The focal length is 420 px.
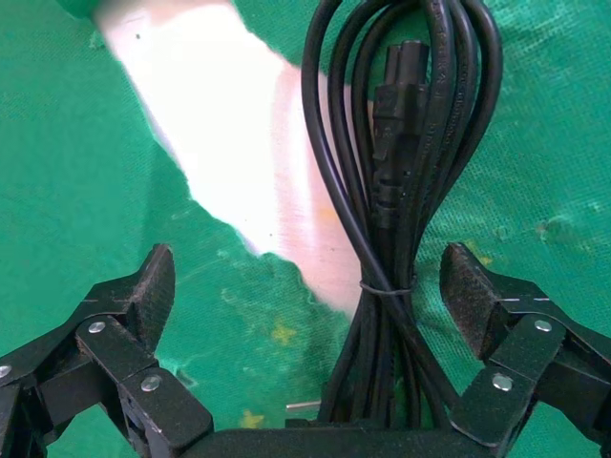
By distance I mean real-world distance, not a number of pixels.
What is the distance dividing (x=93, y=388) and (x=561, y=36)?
172mm

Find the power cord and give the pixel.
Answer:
[392, 142]

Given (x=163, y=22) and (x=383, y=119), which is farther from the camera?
(x=163, y=22)

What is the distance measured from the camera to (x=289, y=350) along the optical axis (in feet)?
0.660

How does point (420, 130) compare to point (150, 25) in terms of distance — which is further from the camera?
point (150, 25)

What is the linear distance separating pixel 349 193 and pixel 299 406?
0.120 m

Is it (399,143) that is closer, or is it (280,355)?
(399,143)

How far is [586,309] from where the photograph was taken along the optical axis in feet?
0.512

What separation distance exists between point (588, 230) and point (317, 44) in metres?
0.115

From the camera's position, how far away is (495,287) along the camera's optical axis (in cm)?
12.6

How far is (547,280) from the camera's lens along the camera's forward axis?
0.516ft

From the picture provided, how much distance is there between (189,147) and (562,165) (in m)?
0.148

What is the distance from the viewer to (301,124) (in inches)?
6.62

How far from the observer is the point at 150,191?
202 millimetres

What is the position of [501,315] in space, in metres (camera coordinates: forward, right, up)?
(0.118, 0.054, -0.024)

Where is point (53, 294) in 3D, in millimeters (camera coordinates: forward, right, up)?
(250, -158, -41)

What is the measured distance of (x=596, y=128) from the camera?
141 millimetres

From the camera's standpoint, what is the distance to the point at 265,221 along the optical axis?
186mm
